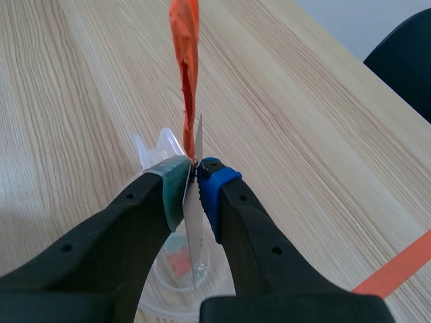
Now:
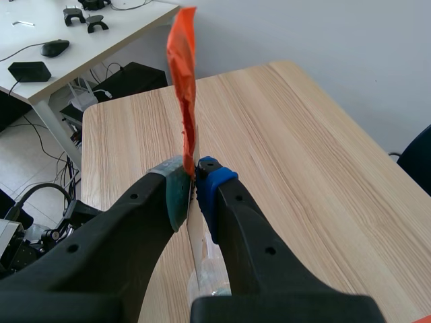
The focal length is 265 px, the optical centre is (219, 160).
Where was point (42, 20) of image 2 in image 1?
out of view
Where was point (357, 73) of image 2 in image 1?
out of view
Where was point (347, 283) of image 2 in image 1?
[340, 203]
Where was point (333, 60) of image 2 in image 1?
out of view
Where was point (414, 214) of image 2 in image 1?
[395, 120]
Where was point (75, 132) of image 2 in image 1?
out of view
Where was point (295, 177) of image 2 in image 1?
[257, 79]
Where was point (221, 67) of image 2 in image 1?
out of view
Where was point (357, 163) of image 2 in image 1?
[327, 65]
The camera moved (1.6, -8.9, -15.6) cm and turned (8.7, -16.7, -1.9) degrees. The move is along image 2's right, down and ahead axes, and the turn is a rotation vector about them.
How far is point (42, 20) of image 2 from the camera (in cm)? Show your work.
Match in image 1: out of view, so can't triangulate
Depth ≈ 111.9 cm
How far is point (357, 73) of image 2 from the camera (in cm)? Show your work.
Match in image 1: out of view, so can't triangulate
Depth ≈ 91.0 cm
